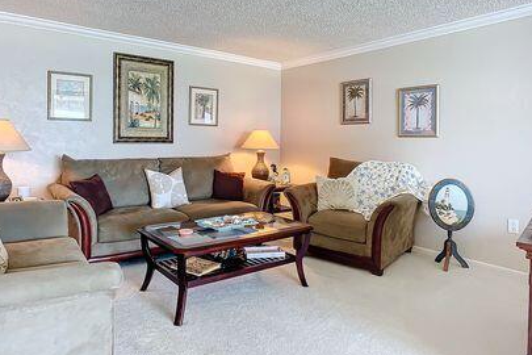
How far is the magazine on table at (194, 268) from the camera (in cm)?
267.8
